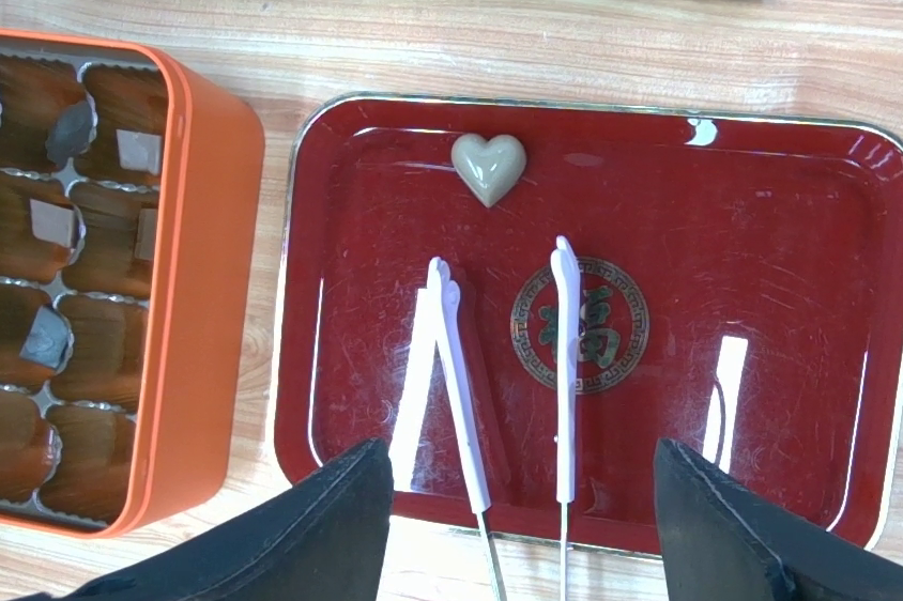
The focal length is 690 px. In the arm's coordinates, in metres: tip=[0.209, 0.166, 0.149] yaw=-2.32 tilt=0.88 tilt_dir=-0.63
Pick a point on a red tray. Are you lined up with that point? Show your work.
Red tray: pixel (741, 219)
Where the gripper would land if lowered straight down: (567, 416)
Offset right in the image ≈ 0.068 m
Offset up in the image ≈ 0.075 m
Image right, in the arm's axes = (cos(yaw), sin(yaw)) = (cos(-2.32), sin(-2.32)) = (-0.681, -0.732)
Image up, in the arm's axes = (-sin(yaw), cos(yaw)) = (0.732, -0.681)
Move = offset right × image right + offset up × image up = 0.068 × (-0.681, -0.732) + 0.075 × (0.732, -0.681) = (0.009, -0.101) m
New position = tip + move = (0.209, 0.166) + (0.009, -0.101) = (0.218, 0.065) m
Length of the move = √(0.009² + (-0.101)²) = 0.101 m
Lined up (within 0.02 m)? 0.101 ≥ 0.02, so no
